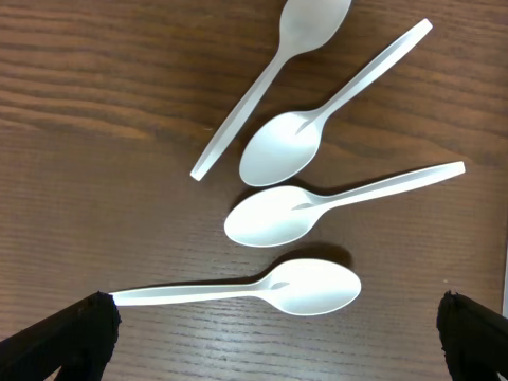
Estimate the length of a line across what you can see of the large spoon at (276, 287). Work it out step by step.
Actual size ≈ 13.8 cm
Opposite edges: (151, 287), (360, 287)
Size in the image = 360 - 151 = 209 px
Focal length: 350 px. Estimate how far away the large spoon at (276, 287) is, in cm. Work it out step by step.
Depth = focal length · actual size / size in the image = 350 · 13.8 / 209 = 23.1 cm
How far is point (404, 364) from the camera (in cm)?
23.8
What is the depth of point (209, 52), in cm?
23.1
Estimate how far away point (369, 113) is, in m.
0.235
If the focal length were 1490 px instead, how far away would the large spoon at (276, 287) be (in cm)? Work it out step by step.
Depth = focal length · actual size / size in the image = 1490 · 13.8 / 209 = 98.4 cm
